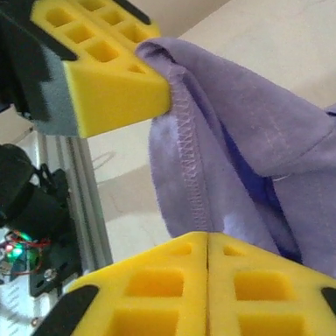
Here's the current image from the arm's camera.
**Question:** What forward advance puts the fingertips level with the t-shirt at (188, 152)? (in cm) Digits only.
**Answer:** 4.8

